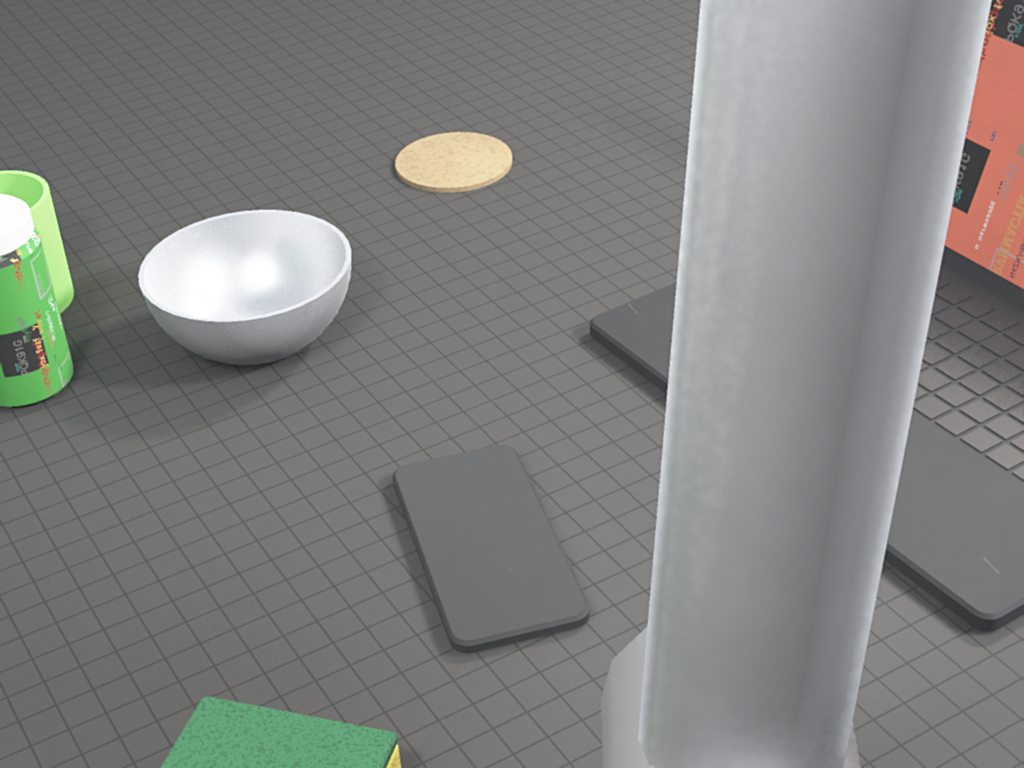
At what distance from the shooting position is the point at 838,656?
1.758ft

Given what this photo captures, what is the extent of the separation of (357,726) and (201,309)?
1.336 ft

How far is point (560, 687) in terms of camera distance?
80.2 centimetres

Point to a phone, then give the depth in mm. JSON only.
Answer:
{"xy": [488, 549], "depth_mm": 874}

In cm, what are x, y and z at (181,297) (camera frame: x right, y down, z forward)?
(-21.2, -5.6, 106.7)

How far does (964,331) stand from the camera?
3.301 feet

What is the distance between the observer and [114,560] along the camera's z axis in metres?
0.895

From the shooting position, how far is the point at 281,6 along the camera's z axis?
4.933ft

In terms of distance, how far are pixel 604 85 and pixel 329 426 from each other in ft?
1.569

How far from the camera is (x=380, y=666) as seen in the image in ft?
2.691

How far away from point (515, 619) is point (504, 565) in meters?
0.041

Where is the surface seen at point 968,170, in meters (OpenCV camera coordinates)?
(0.290, -0.135, 1.054)

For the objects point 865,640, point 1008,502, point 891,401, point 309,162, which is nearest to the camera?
point 891,401

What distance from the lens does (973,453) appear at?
0.912 metres

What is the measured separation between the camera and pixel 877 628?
0.824 meters

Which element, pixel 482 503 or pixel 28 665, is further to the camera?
pixel 482 503

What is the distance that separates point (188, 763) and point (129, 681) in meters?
0.101

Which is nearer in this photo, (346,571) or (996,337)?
(346,571)
